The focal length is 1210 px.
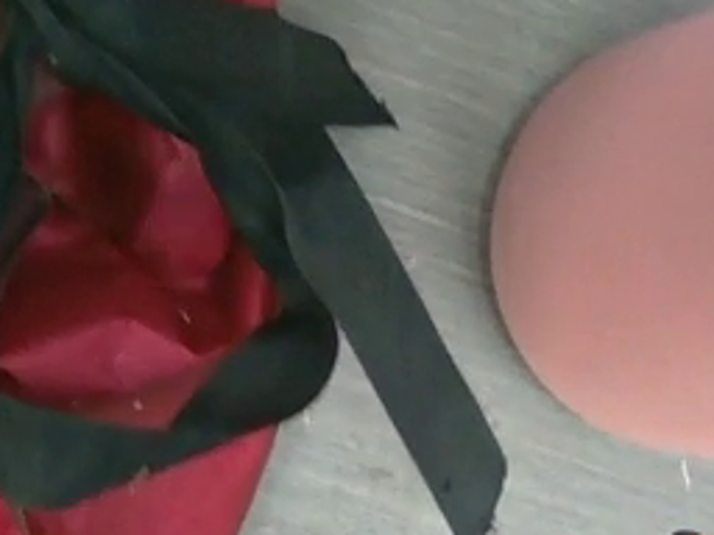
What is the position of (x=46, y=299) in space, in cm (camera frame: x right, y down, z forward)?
(-6.9, 0.7, 26.6)

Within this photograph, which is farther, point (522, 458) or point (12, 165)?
point (522, 458)

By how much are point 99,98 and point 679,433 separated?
16.4cm

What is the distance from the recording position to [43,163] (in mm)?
280

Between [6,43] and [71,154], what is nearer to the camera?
[6,43]

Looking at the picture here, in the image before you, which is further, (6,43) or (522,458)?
(522,458)

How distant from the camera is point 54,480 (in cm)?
24.2

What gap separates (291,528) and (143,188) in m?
0.116

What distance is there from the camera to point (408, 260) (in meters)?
0.360

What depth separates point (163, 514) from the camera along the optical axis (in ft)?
0.964

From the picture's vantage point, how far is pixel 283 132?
0.306 m

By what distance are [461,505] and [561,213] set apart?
10.4 centimetres

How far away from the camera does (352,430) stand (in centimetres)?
35.7

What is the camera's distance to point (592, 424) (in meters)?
0.371

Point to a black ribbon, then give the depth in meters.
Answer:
(179, 43), 0.272 meters

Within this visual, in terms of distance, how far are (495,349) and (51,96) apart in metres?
0.158

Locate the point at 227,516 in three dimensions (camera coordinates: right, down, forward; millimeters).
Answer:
(-34, 65, 309)

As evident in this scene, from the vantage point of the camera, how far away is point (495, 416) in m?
0.366
